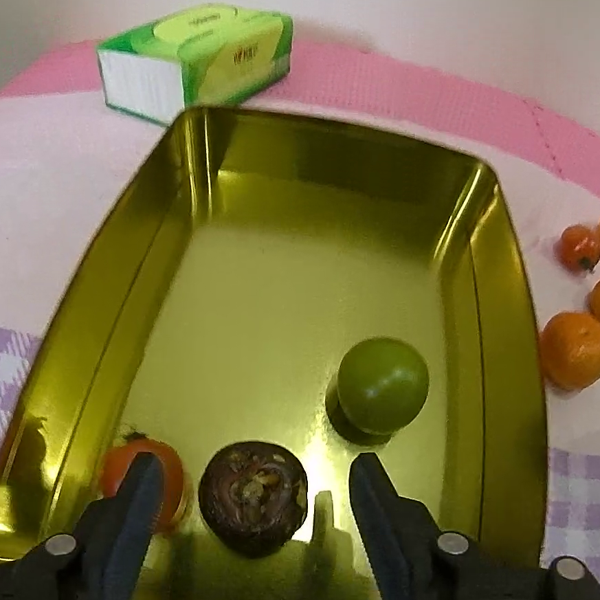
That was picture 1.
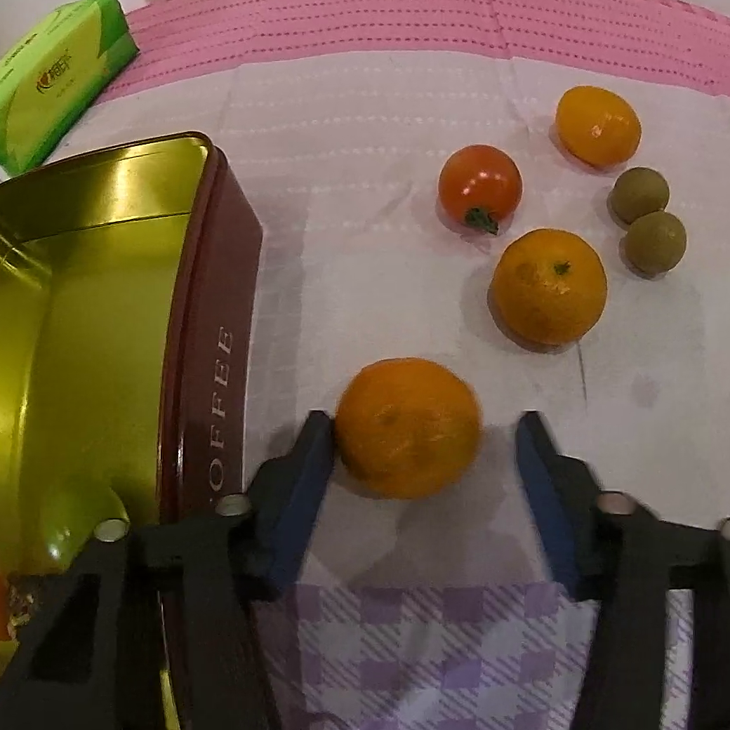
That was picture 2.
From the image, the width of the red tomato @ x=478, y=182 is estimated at 0.030 metres.
